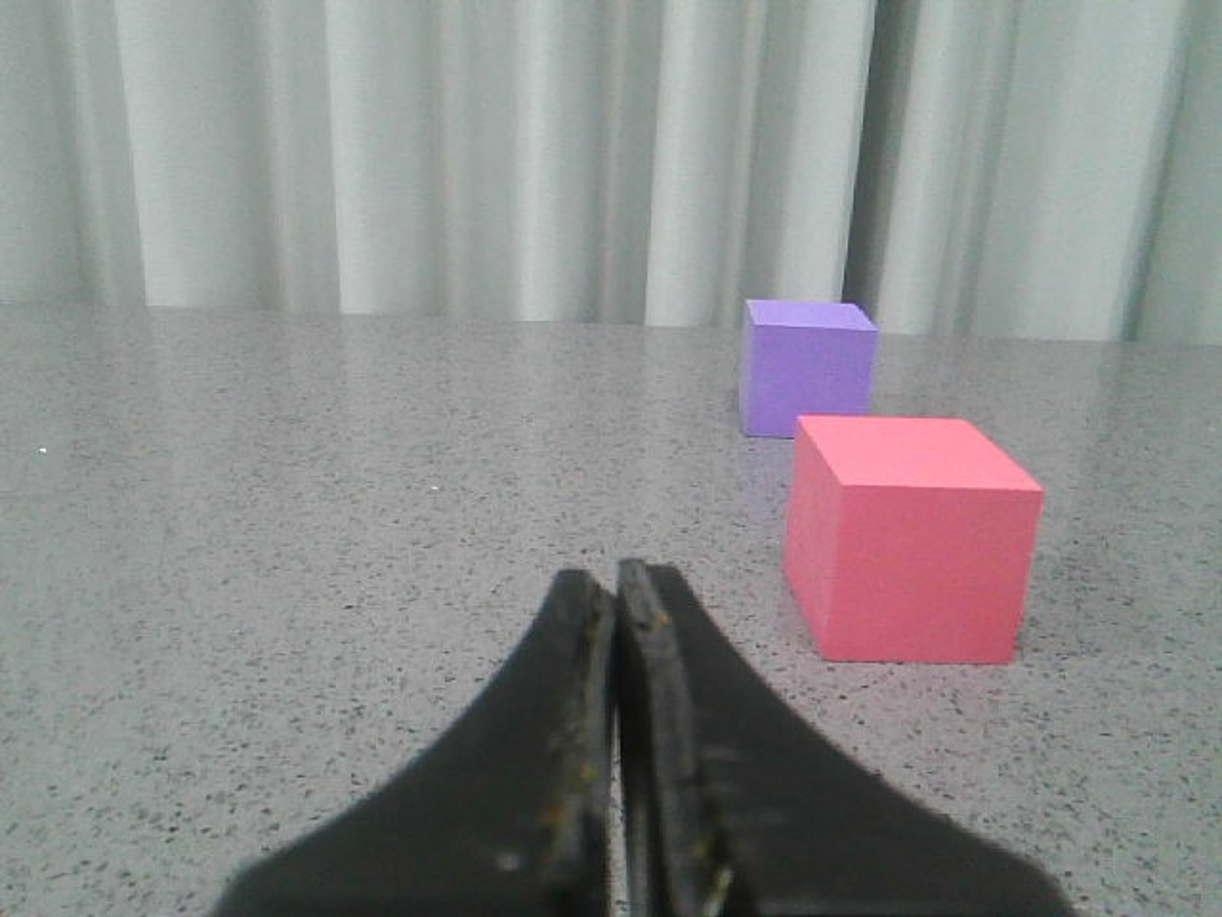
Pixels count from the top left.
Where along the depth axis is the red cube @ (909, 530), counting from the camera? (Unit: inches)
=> approximately 10.8 inches
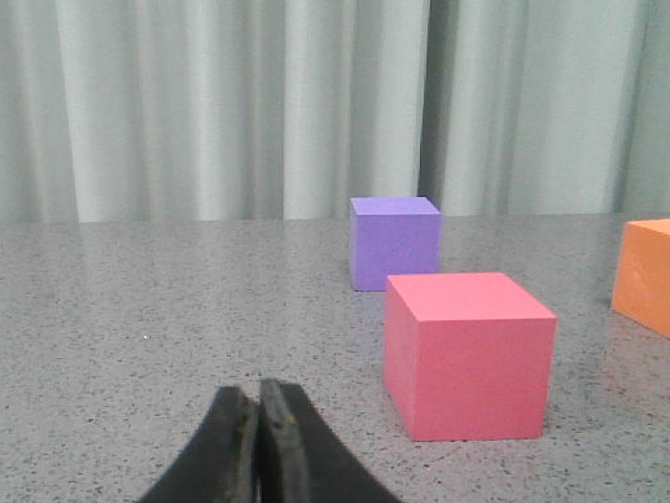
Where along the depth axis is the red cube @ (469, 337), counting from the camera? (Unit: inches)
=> approximately 10.7 inches
